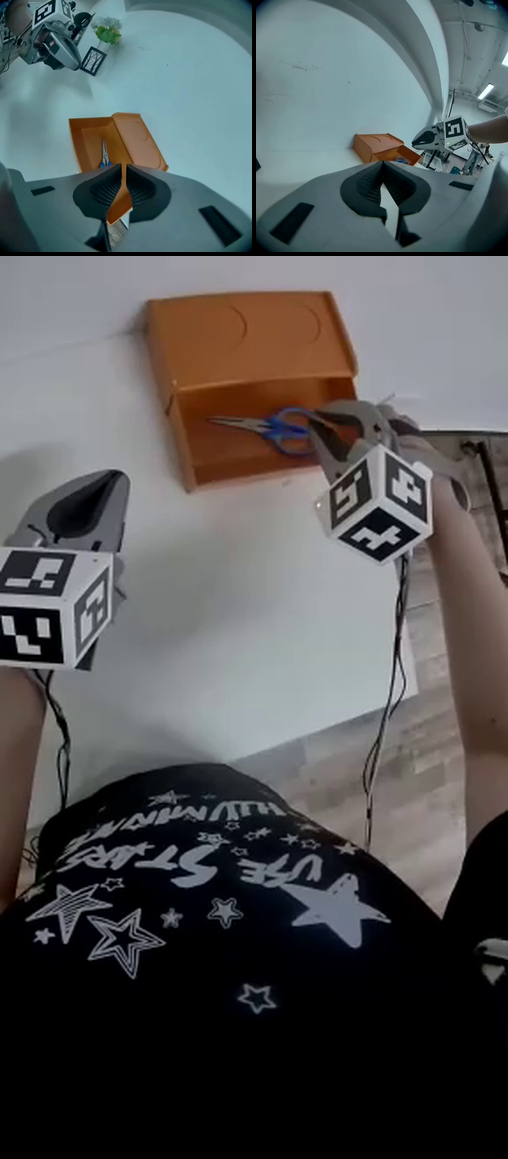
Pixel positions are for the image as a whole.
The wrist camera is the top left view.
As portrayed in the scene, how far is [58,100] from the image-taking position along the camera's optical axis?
0.245 meters

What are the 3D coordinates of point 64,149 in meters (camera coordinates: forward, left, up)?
(0.186, 0.183, -0.071)

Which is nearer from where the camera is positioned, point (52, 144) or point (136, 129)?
point (52, 144)

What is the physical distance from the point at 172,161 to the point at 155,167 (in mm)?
102

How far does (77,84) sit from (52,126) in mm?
288

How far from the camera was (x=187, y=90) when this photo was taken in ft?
0.822

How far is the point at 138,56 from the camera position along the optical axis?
348mm

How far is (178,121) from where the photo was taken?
0.290 metres

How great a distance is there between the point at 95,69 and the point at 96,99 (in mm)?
262

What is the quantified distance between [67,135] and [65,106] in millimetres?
130

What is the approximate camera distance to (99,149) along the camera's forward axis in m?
0.257

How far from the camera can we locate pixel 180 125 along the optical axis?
285 mm

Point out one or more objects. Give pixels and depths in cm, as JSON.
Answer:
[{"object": "container", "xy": [138, 139], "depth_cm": 29.9}]

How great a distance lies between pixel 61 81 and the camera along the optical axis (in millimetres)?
292

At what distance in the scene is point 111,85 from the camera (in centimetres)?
50.3

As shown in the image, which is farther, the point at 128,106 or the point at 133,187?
the point at 128,106

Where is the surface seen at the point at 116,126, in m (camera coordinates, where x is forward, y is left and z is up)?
(0.266, 0.035, -0.003)

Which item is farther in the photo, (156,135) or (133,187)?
(156,135)
